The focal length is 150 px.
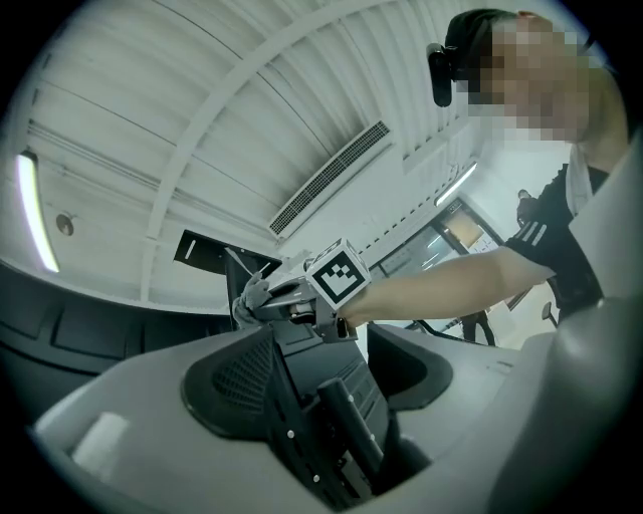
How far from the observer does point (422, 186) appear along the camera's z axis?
2.42 meters

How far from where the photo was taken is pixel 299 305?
20.6cm

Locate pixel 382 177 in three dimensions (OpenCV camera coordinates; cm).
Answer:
(62.8, -78.1, 139.5)

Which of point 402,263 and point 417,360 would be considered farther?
point 402,263

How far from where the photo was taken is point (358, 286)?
192mm

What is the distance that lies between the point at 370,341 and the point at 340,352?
528 mm

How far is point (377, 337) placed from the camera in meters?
0.07

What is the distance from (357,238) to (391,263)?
52.55 inches

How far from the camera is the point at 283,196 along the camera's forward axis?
1.50 m

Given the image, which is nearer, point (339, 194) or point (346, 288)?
point (346, 288)

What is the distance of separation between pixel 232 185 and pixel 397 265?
11.955ft

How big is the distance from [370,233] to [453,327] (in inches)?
103.25

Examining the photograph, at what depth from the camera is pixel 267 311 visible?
0.21m

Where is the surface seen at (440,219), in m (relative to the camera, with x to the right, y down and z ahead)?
(2.922, -0.832, 3.102)

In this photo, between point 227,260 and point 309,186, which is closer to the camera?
point 227,260

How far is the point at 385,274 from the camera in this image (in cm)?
359.3

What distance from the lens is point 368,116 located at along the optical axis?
1.12 meters
